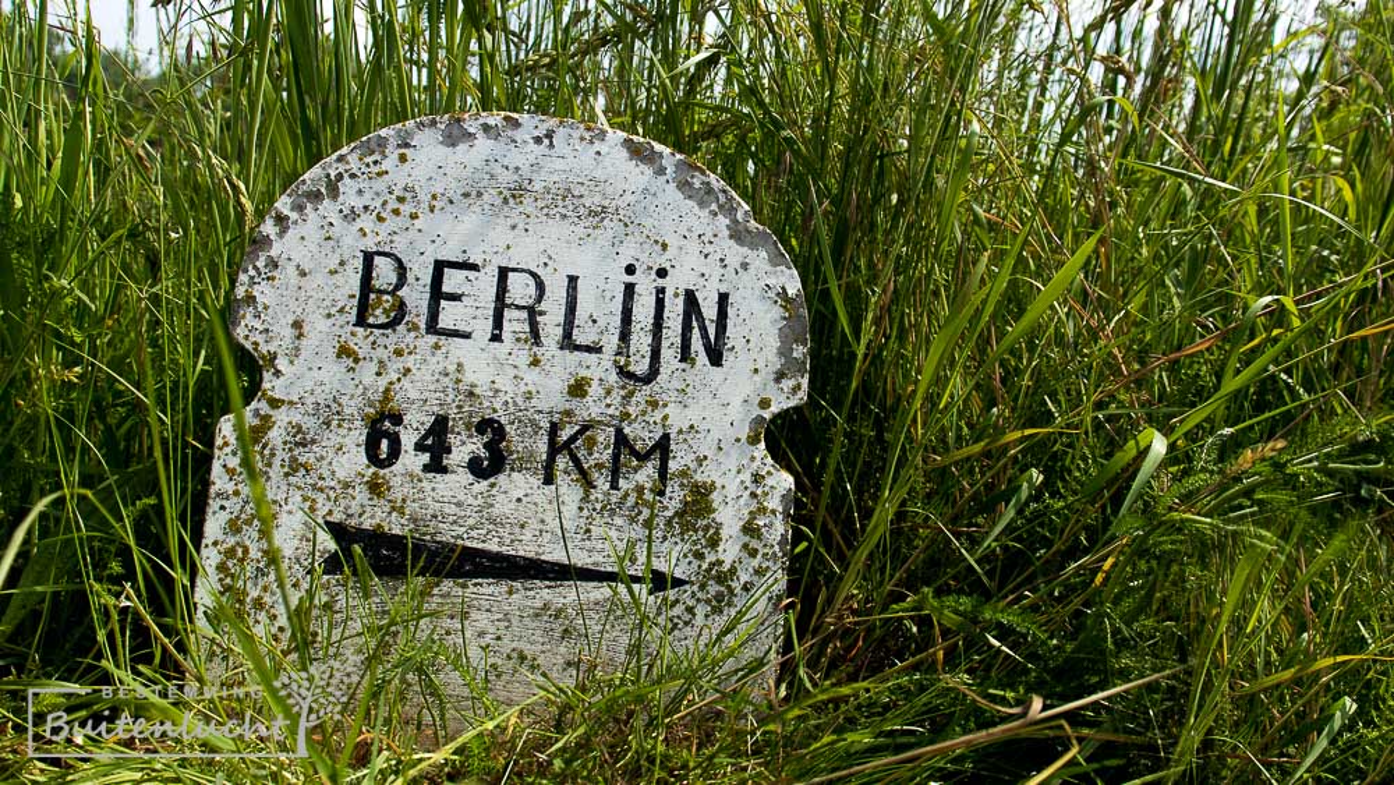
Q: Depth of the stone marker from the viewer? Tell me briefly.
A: Somewhere near 1.28 m.
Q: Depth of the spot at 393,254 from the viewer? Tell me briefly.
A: Somewhere near 1.27 m.
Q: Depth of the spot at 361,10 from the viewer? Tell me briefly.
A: Somewhere near 1.40 m.
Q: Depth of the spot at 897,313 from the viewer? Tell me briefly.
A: Somewhere near 1.34 m.
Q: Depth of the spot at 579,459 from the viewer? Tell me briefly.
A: Somewhere near 1.28 m.
